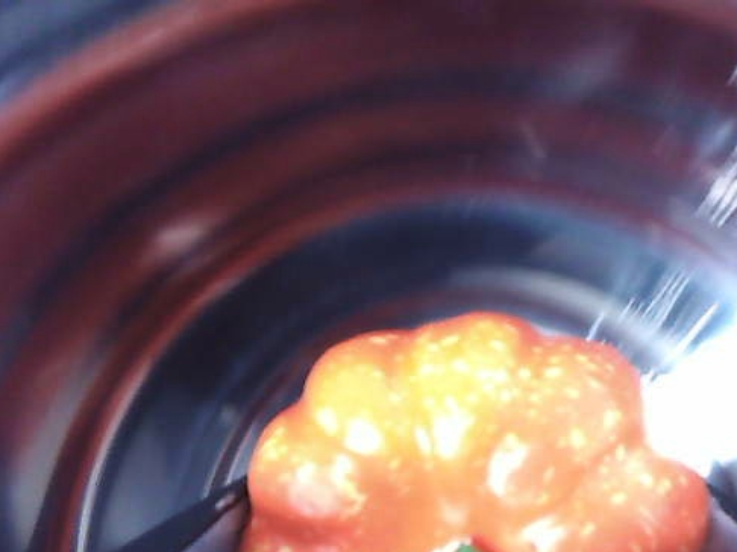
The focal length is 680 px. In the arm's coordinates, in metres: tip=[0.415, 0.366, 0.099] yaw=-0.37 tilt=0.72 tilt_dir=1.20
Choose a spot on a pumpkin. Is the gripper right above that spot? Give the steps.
Pumpkin: at (473, 484)
Going straight down, the gripper lands at: (469, 493)
Offset right in the picture ~ 0.000 m
Offset up in the picture ~ -0.003 m
Picture right, in the arm's axes = (cos(yaw), sin(yaw)) = (cos(-0.37), sin(-0.37)) = (0.932, -0.362)
Picture up, in the arm's axes = (-sin(yaw), cos(yaw)) = (0.362, 0.932)
Move = offset right * picture right + offset up * picture up = 0.000 * (0.932, -0.362) + (-0.003) * (0.362, 0.932) = (-0.001, -0.003) m
New position = tip + move = (0.415, 0.366) + (-0.001, -0.003) = (0.414, 0.363) m
Length of the move = sqrt((-0.001)**2 + (-0.003)**2) = 0.003 m
Lined up (within 0.02 m)? 0.003 < 0.02, so yes
